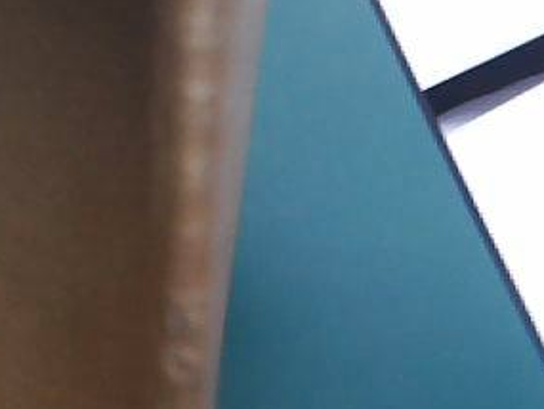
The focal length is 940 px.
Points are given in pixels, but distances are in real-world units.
Going straight from the spot at pixel (x=287, y=279) to the spot at pixel (x=281, y=203) covers 18 millimetres.
Going straight from the spot at pixel (x=539, y=75) to the spot at pixel (x=10, y=398) covers 175 millimetres.
Going straight from the spot at pixel (x=73, y=287) to the spot at pixel (x=272, y=77) covers 80 millimetres.
The spot at pixel (x=272, y=77) sits 220 millimetres from the camera.
Comparing the spot at pixel (x=102, y=33) and the spot at pixel (x=539, y=75), the smaller distance from the camera belongs to the spot at pixel (x=102, y=33).
From the lens, the spot at pixel (x=73, y=287) is about 164 millimetres away.
Of the spot at pixel (x=281, y=203) and the spot at pixel (x=10, y=398), the one farther from the camera is the spot at pixel (x=281, y=203).
The estimated depth of the spot at pixel (x=287, y=279) from the camera is 222 millimetres.
